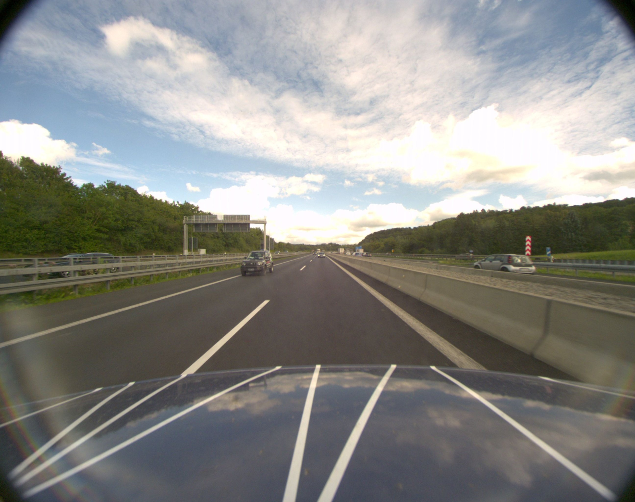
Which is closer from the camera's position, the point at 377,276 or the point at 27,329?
the point at 27,329

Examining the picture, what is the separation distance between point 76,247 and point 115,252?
604 centimetres

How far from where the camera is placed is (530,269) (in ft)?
40.9

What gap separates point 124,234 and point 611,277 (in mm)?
55748

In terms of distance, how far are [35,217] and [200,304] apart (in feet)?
102

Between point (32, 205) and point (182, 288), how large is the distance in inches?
1124

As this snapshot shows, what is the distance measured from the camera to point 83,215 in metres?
28.9

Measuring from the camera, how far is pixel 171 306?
7.24 metres

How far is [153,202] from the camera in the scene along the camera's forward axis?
46497 mm

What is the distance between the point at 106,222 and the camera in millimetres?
30270

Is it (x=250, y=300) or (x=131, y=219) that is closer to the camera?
(x=250, y=300)

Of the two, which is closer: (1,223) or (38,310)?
(38,310)

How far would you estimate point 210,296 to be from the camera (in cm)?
865

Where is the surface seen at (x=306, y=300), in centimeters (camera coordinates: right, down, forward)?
(-41, 161, 772)

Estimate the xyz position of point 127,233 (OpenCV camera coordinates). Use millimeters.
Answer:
(-30621, -3203, 35605)

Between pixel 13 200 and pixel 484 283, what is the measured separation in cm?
4050

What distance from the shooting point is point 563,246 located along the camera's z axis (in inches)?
2974

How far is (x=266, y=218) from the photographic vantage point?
45.3 metres

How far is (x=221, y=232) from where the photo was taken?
68.9 metres

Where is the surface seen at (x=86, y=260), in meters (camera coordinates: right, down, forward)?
(-12.34, 0.40, 11.83)

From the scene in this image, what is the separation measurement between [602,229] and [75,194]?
130m

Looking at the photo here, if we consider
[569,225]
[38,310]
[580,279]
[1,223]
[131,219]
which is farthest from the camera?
[569,225]

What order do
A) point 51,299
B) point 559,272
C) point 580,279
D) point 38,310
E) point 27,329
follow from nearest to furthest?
point 27,329 → point 38,310 → point 51,299 → point 559,272 → point 580,279
